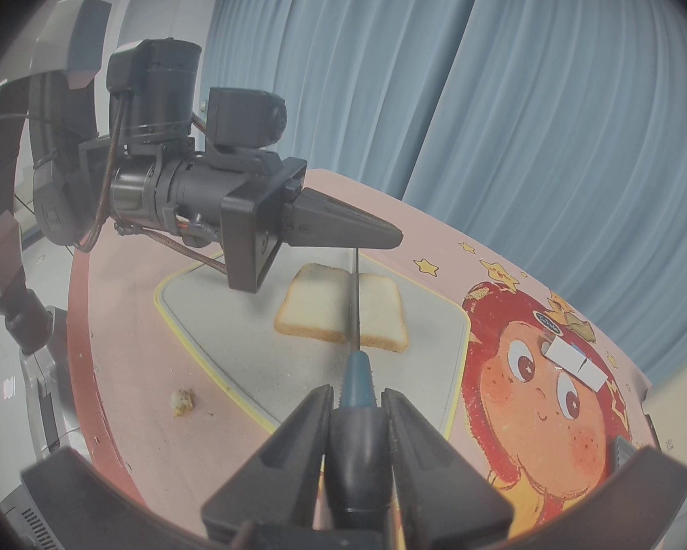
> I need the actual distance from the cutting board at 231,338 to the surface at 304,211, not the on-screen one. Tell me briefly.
They're about 4.0 inches apart.
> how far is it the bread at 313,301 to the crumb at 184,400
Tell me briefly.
4.4 inches or so.
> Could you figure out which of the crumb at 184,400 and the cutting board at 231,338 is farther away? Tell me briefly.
the cutting board
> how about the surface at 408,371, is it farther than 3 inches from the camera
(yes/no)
yes
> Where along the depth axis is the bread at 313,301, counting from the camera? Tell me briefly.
6.4 inches, roughly.
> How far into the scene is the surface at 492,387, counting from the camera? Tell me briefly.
It's about 5.6 inches away.
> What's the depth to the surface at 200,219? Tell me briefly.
4.1 inches, roughly.
